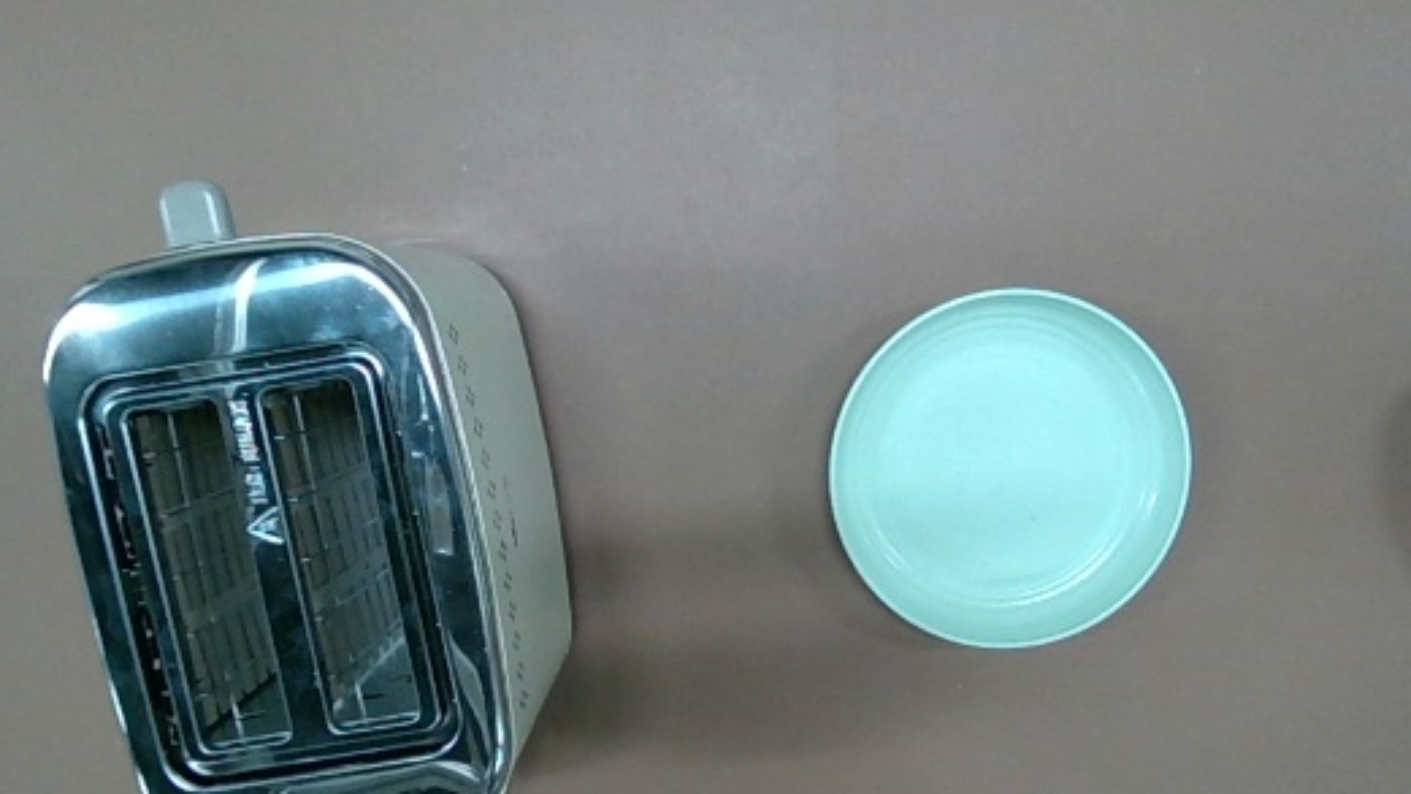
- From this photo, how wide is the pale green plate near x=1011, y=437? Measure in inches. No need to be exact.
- 8 inches
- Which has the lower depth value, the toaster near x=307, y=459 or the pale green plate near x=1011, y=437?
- the toaster
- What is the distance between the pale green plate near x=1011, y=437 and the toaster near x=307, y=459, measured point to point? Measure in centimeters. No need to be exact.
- 36 centimeters
